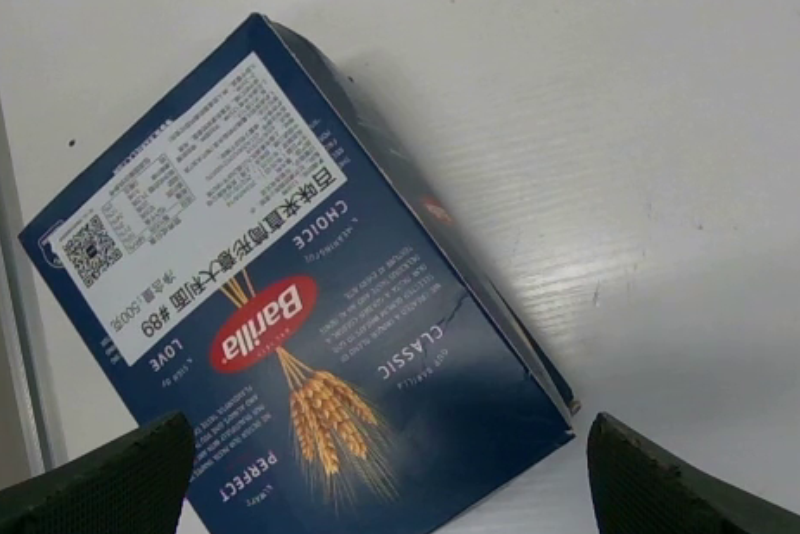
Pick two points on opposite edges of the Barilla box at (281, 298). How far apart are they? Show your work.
True size ≈ 19.1 cm
Edges: (153, 106), (434, 528)
Size in pixels = sqrt((434 - 153)^2 + (528 - 106)^2) = 507 px
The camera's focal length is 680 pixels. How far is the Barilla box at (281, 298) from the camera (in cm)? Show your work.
Distance = focal length * true size / size in pixels = 680 * 19.1 / 507 = 25.6 cm
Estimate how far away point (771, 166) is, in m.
0.272
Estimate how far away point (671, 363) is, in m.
0.285
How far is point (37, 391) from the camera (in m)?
0.381
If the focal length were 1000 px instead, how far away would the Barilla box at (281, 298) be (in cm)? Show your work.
Distance = focal length * true size / size in pixels = 1000 * 19.1 / 507 = 37.7 cm
